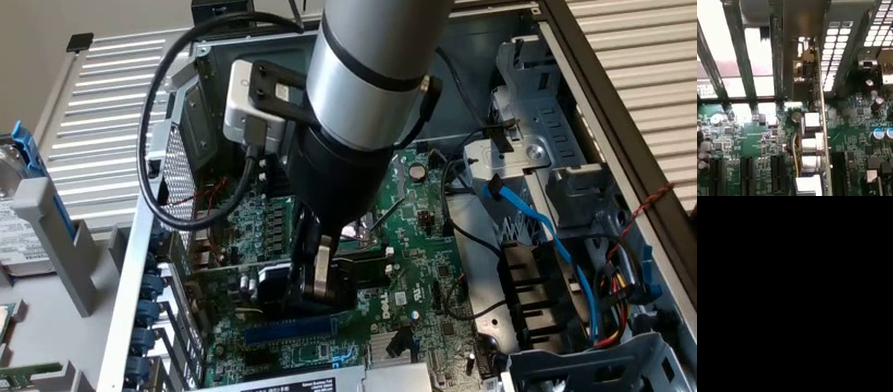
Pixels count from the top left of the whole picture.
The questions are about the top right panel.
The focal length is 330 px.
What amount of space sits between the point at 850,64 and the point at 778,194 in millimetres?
96

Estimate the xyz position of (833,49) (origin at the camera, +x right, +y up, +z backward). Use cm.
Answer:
(2.1, 2.6, -18.3)

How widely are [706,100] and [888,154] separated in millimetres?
135

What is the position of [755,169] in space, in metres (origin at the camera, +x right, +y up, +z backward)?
(-0.027, -0.049, -0.221)

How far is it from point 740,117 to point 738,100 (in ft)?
0.041

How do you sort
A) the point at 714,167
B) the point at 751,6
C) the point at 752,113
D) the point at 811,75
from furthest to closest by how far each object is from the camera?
the point at 752,113
the point at 714,167
the point at 811,75
the point at 751,6

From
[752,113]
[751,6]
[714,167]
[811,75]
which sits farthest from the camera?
[752,113]

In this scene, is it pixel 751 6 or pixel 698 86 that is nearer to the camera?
pixel 751 6

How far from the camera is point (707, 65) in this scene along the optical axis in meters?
0.191

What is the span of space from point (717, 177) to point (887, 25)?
0.473 ft

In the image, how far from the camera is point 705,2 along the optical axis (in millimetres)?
146

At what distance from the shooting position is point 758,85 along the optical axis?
0.729 ft

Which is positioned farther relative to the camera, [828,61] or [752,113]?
[752,113]

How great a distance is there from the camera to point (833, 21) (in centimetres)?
15.9

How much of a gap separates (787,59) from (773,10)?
3.6 centimetres

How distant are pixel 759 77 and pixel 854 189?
97mm

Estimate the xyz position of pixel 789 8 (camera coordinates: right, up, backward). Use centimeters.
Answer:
(-0.3, 4.0, -15.0)

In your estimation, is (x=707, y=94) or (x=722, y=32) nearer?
(x=722, y=32)

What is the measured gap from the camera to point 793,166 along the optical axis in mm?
223

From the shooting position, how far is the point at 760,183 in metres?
0.219

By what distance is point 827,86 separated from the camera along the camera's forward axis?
0.226 meters

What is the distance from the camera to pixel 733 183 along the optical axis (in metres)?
0.218

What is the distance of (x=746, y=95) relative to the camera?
0.234 metres
